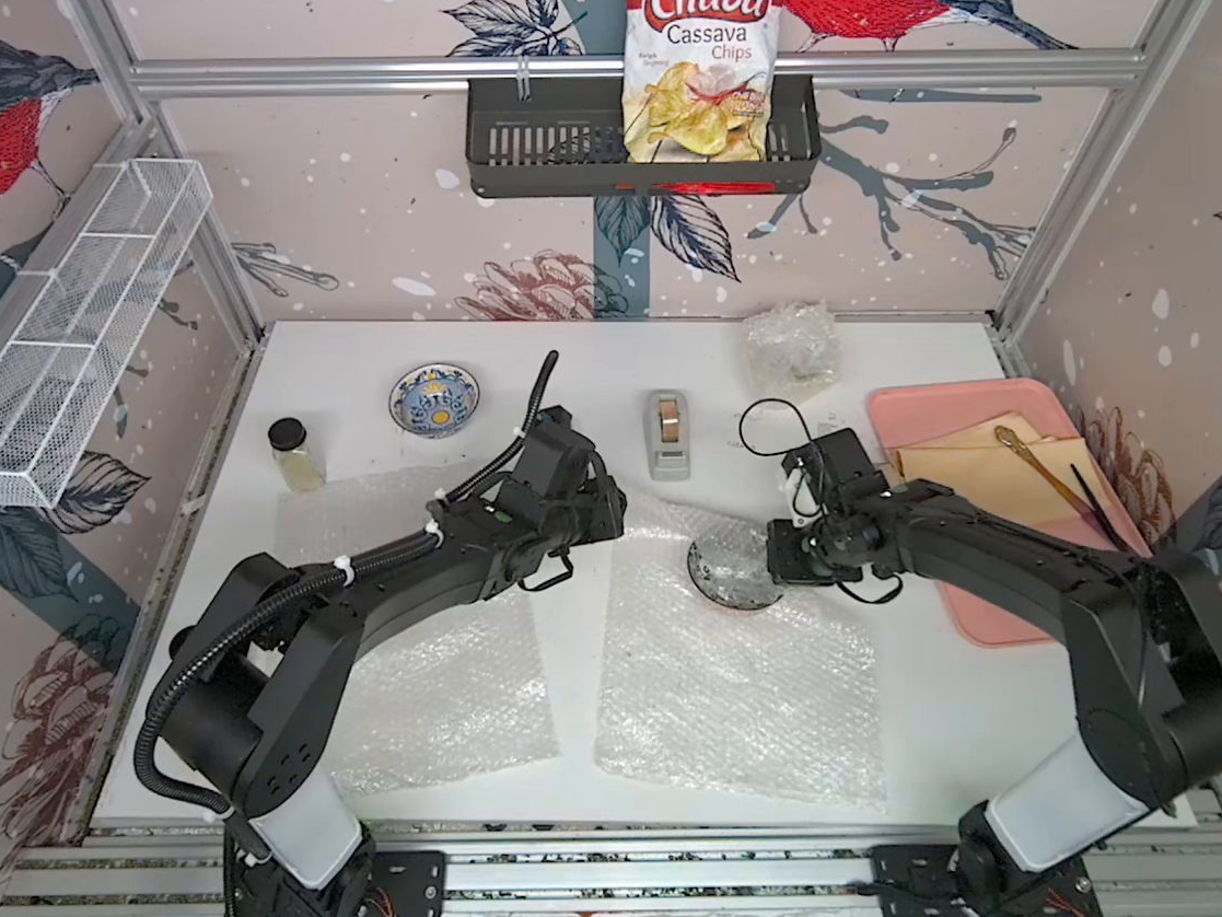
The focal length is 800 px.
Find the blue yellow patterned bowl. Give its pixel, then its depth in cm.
(430, 399), 111.8 cm
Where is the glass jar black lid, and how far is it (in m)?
(303, 471), 1.013 m
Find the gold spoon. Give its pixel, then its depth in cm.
(1002, 432), 108.3 cm
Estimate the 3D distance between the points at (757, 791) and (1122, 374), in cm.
79.3
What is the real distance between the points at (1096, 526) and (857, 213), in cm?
51.5
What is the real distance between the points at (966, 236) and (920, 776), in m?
0.749
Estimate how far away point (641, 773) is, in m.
0.815
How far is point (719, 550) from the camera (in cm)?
90.6
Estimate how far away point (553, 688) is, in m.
0.871
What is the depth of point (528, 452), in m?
0.715
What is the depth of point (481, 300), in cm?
124.6
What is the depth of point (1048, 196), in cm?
110.2
